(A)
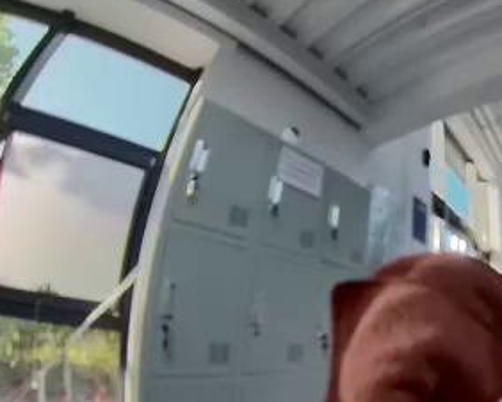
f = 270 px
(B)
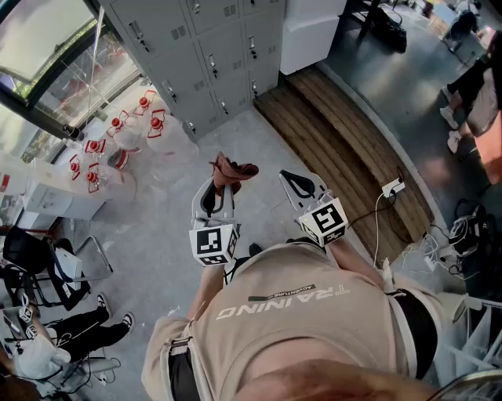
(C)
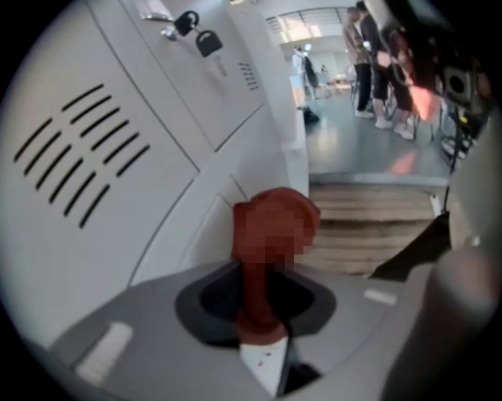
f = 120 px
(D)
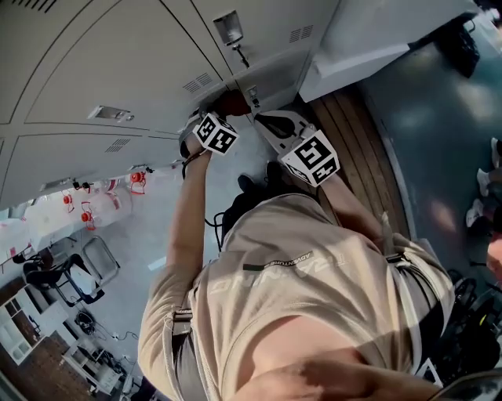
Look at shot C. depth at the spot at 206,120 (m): 0.1
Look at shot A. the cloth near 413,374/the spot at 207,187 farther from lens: spot at 207,187
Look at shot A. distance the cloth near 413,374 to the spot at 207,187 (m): 0.9
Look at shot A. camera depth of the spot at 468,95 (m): 1.4
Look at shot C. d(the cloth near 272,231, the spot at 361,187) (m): 1.1
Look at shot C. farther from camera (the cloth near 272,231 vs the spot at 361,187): spot at 361,187
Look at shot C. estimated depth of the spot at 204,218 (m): 0.1
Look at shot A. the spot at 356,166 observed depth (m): 2.1
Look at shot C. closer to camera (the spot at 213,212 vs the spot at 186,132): spot at 186,132
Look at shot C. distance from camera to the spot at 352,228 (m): 0.7
